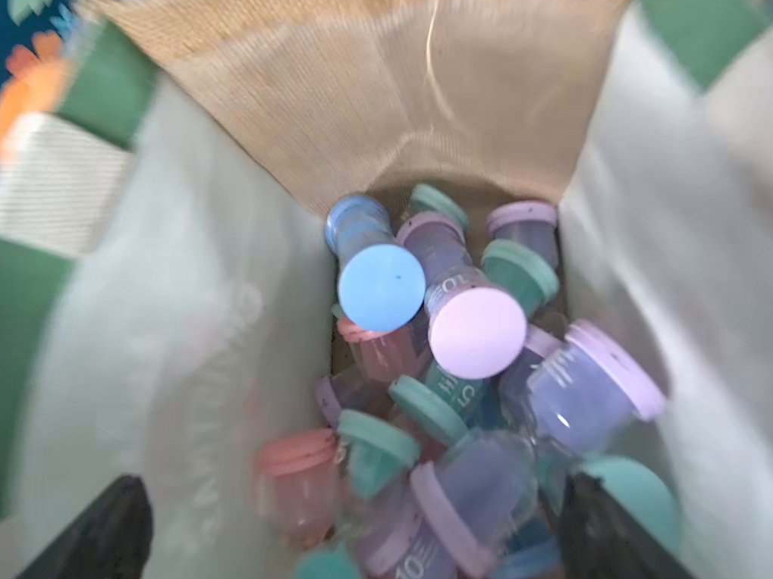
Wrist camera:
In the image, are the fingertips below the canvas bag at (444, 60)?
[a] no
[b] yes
b
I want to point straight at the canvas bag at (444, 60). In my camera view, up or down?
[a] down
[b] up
b
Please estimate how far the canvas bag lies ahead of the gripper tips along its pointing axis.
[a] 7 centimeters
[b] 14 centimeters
b
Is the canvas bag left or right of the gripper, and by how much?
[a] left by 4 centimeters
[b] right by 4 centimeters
b
